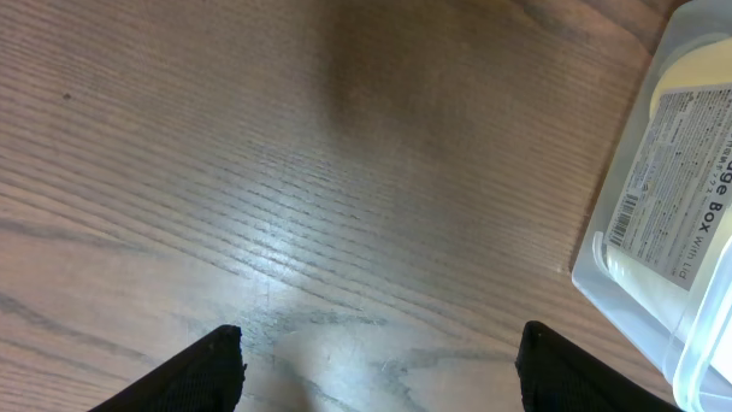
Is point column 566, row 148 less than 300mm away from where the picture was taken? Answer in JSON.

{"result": true}

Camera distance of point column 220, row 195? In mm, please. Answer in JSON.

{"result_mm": 215}

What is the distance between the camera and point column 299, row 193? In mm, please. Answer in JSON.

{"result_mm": 216}

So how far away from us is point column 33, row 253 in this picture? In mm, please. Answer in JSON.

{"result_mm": 218}

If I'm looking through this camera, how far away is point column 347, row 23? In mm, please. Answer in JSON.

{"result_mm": 197}

